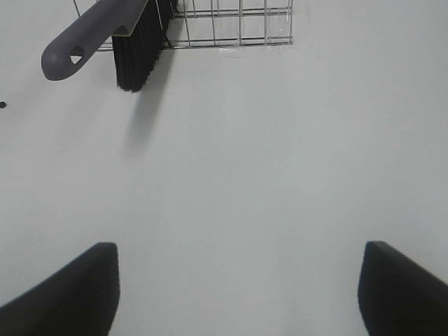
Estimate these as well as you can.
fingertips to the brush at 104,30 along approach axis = 32.8cm.
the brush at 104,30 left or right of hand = Left.
